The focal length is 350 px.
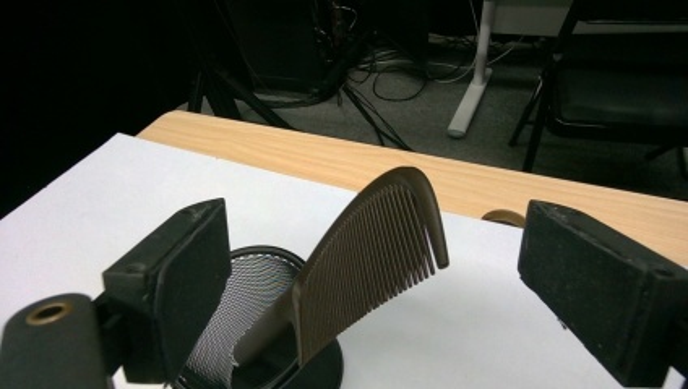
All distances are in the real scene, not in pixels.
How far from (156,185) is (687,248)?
53.9 centimetres

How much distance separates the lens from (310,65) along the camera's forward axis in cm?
159.1

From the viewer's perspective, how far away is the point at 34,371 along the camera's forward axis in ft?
0.148

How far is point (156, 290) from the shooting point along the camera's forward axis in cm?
6.0

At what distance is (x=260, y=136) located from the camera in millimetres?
503

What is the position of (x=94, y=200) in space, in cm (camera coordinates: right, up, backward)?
(-30.1, -0.8, -42.5)

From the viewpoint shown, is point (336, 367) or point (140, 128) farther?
point (140, 128)

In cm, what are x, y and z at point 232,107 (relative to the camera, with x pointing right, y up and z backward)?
(-49.6, 38.8, -158.3)

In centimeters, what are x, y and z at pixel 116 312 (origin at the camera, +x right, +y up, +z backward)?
(-3.9, -2.0, -6.0)

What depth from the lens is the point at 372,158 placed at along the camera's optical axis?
43.8 centimetres

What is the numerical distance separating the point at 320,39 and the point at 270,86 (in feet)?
1.122

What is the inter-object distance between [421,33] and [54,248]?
1.524 metres

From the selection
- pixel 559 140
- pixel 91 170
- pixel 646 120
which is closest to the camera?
pixel 91 170

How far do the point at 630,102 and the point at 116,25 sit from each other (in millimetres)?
1500

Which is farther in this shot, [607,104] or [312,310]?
[607,104]

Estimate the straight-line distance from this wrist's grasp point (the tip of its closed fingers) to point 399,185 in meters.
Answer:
0.020

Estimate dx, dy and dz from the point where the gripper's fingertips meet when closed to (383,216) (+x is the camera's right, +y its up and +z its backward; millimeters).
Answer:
(6, -2, -18)

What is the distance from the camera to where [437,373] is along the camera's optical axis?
24.3 centimetres

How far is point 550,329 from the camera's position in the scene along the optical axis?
0.251 metres

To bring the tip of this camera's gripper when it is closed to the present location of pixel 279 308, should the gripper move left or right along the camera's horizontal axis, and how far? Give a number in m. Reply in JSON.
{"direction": "left", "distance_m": 0.043}

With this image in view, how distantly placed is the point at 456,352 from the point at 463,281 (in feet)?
0.189

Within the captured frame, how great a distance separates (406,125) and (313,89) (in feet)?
1.604

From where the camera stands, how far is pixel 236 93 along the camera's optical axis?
4.845ft

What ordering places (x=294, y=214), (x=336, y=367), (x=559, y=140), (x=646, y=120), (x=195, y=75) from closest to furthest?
(x=336, y=367) → (x=294, y=214) → (x=646, y=120) → (x=559, y=140) → (x=195, y=75)

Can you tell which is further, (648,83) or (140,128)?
(140,128)

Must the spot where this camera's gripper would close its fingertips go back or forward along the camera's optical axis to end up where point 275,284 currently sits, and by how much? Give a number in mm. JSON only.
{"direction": "forward", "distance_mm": 108}

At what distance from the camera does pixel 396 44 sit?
1730 mm
